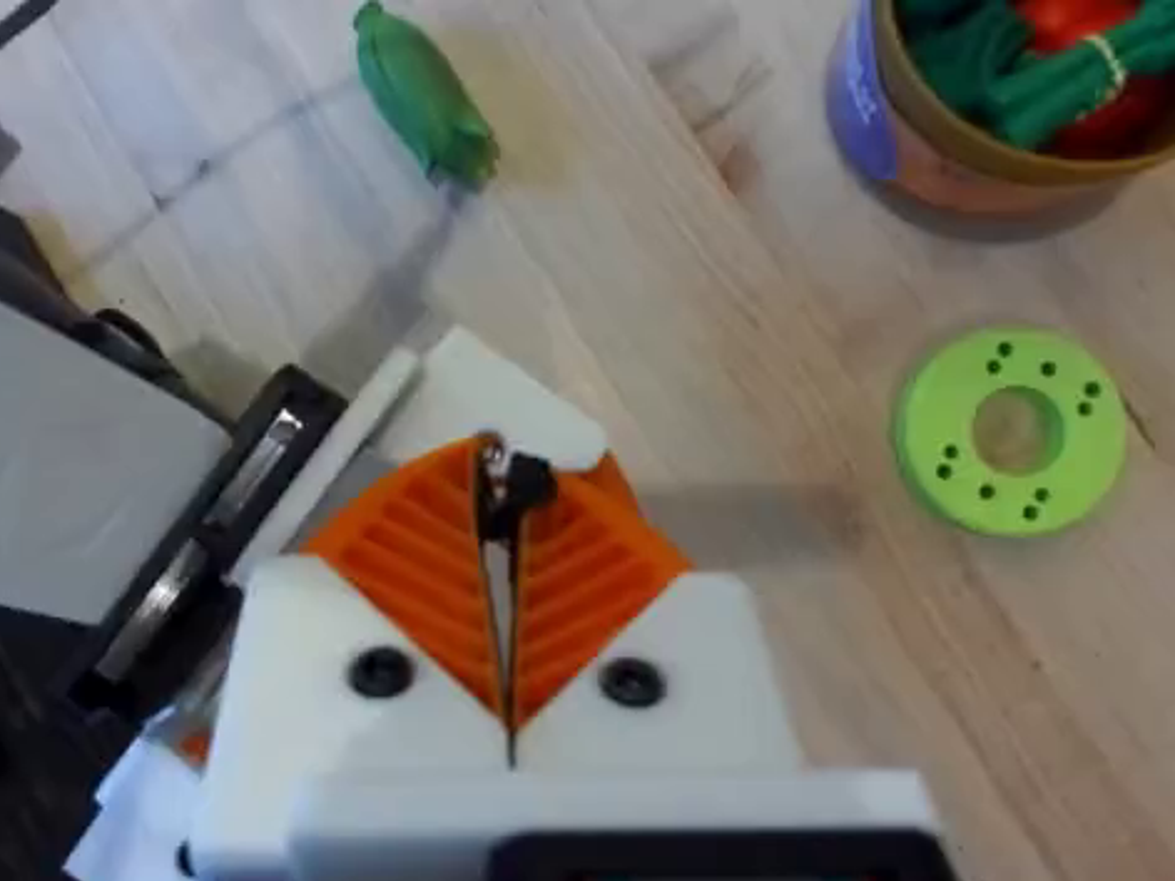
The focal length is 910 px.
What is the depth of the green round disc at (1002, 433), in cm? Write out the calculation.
Real size ≈ 9.0 cm
Endpoints: (894, 433), (1123, 433)
Apparent size = 1123 - 894 = 229 px
Depth = focal length × real size / apparent size = 910 × 9.0 / 229 = 35.8 cm
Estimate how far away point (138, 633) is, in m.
0.223
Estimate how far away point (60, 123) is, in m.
0.441
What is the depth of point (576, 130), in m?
0.419
